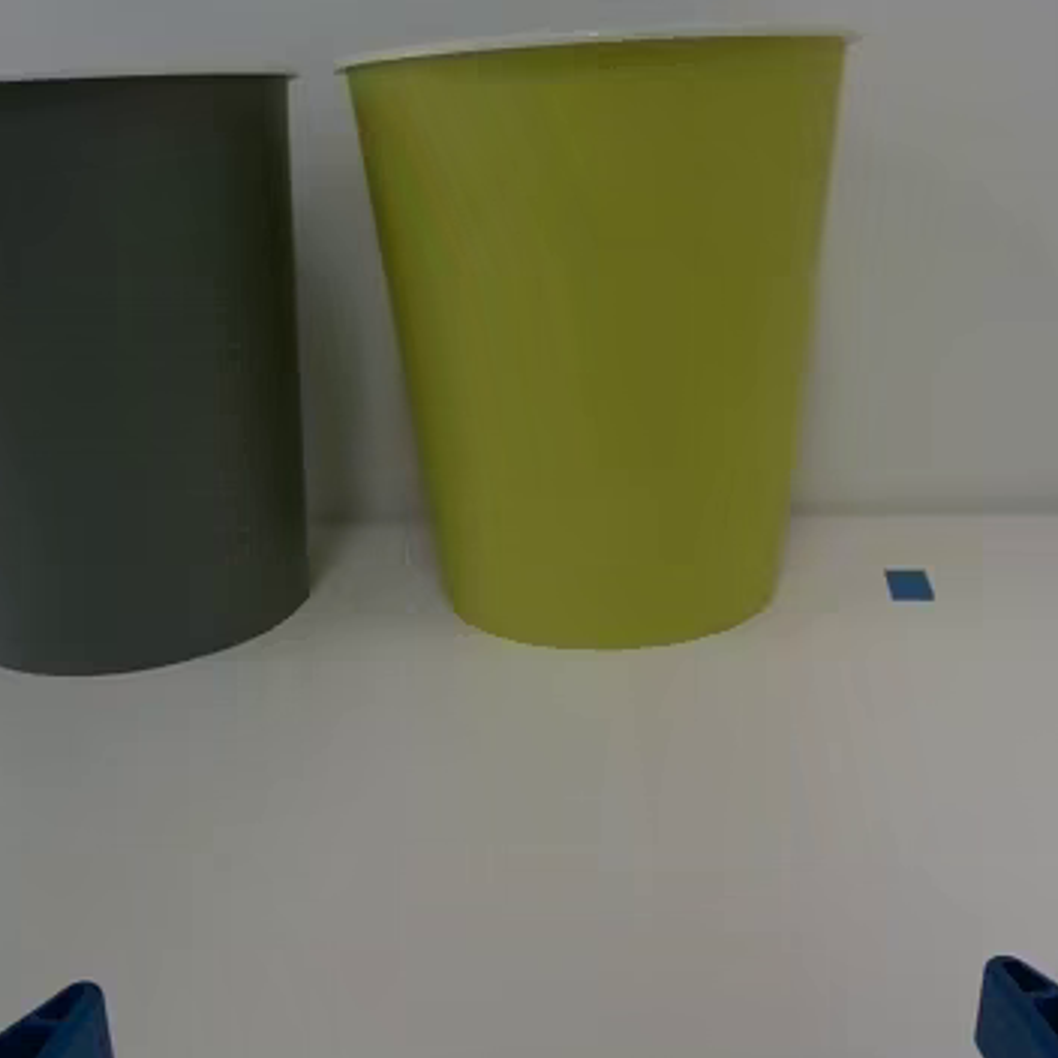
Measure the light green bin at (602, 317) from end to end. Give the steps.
True span ≈ 22.8 cm
Endpoints: (595, 39), (624, 645)
Span in the image = √((624 - 595)² + (645 - 39)²) = 607 px
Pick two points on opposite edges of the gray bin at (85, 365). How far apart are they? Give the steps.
True span ≈ 22.7 cm
Endpoints: (54, 79), (79, 671)
Span in the image = √((79 - 54)² + (671 - 79)²) = 593 px
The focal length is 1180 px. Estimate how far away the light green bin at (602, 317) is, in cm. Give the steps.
Depth = focal length · true span / span in the image = 1180 · 22.8 / 607 = 44.3 cm
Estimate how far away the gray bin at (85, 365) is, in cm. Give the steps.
Depth = focal length · true span / span in the image = 1180 · 22.7 / 593 = 45.2 cm
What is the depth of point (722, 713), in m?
0.442
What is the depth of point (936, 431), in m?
0.624
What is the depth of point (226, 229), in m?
0.449
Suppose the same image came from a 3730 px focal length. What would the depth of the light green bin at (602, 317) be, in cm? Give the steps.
Depth = focal length · true span / span in the image = 3730 · 22.8 / 607 = 140.1 cm
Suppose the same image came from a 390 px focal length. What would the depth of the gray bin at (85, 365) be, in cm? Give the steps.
Depth = focal length · true span / span in the image = 390 · 22.7 / 593 = 14.9 cm
